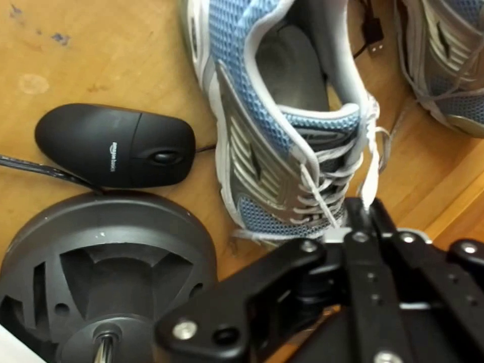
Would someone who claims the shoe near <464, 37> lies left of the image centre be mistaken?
Yes.

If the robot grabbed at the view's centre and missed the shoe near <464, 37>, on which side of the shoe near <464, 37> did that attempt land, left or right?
Left.

